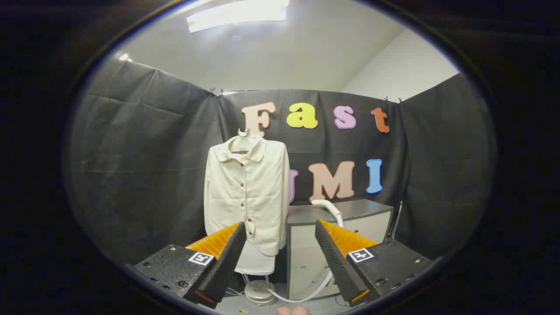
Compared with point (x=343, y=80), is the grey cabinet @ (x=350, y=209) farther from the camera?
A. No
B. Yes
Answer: A
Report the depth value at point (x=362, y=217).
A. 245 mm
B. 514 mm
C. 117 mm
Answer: B
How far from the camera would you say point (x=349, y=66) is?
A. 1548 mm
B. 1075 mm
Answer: A
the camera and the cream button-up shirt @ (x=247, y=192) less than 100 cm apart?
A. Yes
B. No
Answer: A
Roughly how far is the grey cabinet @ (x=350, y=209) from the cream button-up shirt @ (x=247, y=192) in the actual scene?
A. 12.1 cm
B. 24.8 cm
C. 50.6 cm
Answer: C
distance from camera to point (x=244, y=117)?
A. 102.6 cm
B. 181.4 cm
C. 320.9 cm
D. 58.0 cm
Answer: A
